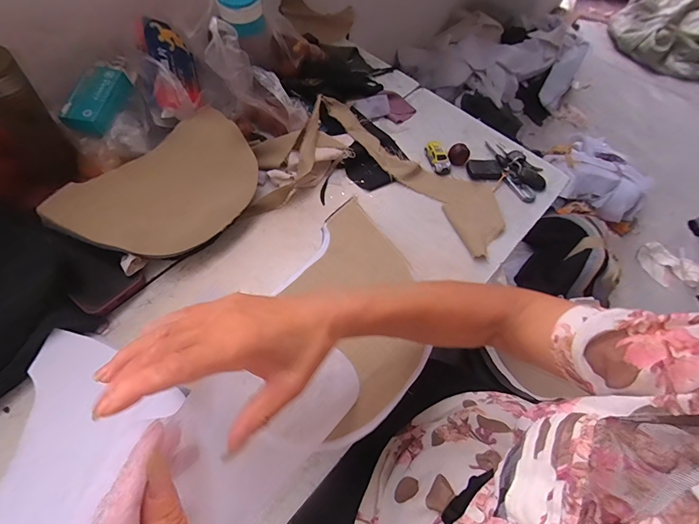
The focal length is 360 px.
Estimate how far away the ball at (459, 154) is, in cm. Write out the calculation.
Edge pixels: (459, 142), (459, 166)
True size ~ 4.1 cm
Size in the image = 166 - 142 = 24 px
Depth = focal length * true size / size in the image = 360 * 4.1 / 24 = 61.5 cm
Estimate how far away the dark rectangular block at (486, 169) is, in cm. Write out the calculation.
Edge pixels: (466, 170), (502, 170)
True size ~ 6.2 cm
Size in the image = 502 - 466 = 36 px
Depth = focal length * true size / size in the image = 360 * 6.2 / 36 = 62.0 cm
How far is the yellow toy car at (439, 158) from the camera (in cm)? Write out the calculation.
Edge pixels: (430, 141), (446, 175)
True size ~ 6.4 cm
Size in the image = sqrt((446 - 430)**2 + (175 - 141)**2) = 38 px
Depth = focal length * true size / size in the image = 360 * 6.4 / 38 = 60.6 cm
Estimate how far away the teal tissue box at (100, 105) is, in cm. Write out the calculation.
Edge pixels: (118, 68), (78, 132)
True size ~ 11.1 cm
Size in the image = sqrt((118 - 78)**2 + (132 - 68)**2) = 75 px
Depth = focal length * true size / size in the image = 360 * 11.1 / 75 = 53.3 cm
